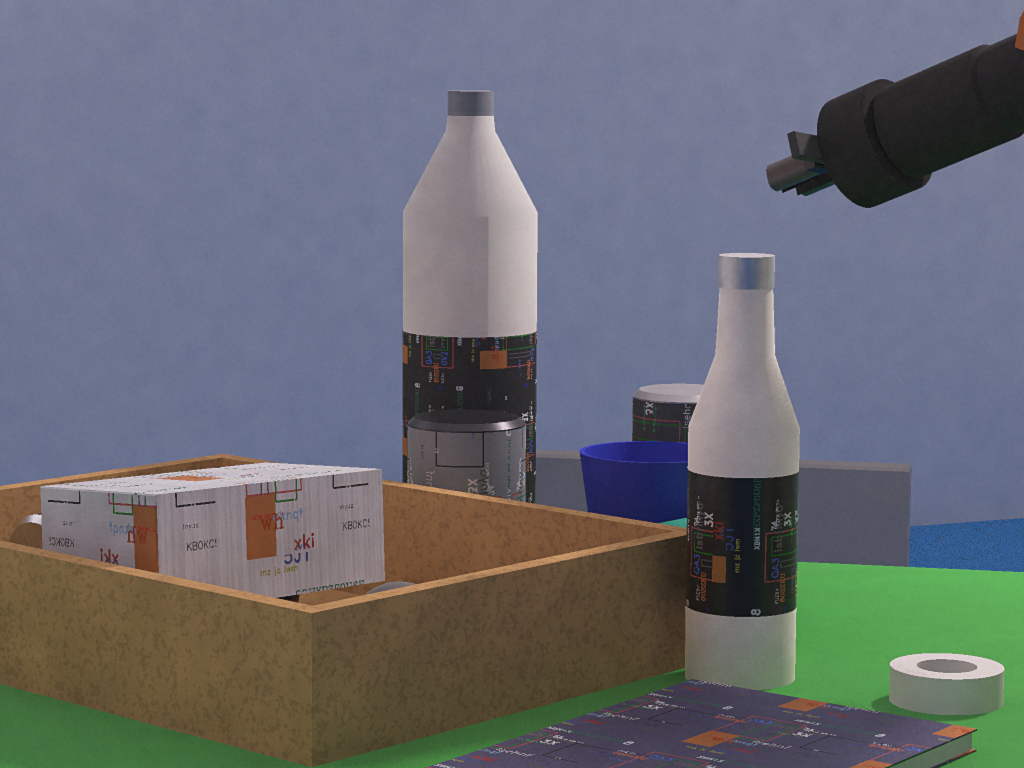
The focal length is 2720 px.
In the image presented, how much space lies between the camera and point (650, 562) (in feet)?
4.85

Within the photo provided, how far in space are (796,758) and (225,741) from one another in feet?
0.93

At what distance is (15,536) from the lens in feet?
5.23

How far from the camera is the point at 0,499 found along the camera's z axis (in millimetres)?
1633

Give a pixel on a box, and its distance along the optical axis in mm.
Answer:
(229, 525), 1447 mm

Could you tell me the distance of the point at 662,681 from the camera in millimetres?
1478

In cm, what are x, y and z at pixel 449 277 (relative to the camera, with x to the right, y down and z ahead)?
(-4.0, -6.8, 174.1)

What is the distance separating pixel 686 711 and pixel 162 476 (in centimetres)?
33.9

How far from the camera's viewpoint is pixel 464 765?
1.26m

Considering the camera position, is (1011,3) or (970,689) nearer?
(970,689)

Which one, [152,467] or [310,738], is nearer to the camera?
[310,738]

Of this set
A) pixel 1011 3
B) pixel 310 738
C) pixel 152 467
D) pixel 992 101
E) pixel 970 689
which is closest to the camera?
pixel 310 738

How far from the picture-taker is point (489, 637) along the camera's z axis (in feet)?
4.55

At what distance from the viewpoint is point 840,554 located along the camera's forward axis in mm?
3536

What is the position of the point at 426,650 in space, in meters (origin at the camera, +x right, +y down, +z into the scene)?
(-0.042, 0.132, 1.352)

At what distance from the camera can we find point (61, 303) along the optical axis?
492.8cm

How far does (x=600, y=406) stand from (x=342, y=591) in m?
3.69

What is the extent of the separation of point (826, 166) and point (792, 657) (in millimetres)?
320
